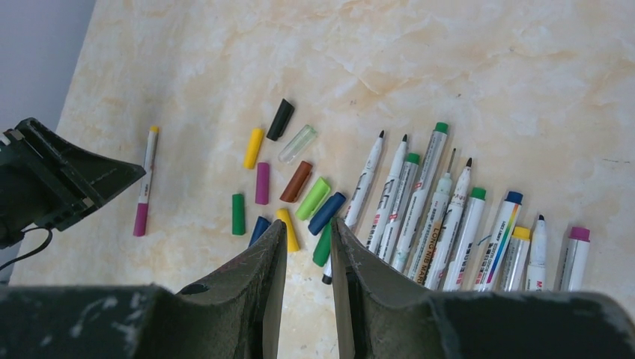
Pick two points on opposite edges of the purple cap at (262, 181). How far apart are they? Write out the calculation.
Real span ≈ 4.1 cm
Edge pixels: (261, 204), (263, 162)
Span in pixels = √((263 - 261)² + (204 - 162)²) = 42 px
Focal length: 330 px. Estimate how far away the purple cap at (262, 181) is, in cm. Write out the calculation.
Depth = focal length · real span / span in pixels = 330 · 4.1 / 42 = 32.2 cm
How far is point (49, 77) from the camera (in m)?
0.576
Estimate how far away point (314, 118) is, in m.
0.307
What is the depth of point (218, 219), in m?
0.347
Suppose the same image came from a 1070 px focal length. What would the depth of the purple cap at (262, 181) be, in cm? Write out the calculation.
Depth = focal length · real span / span in pixels = 1070 · 4.1 / 42 = 104.5 cm
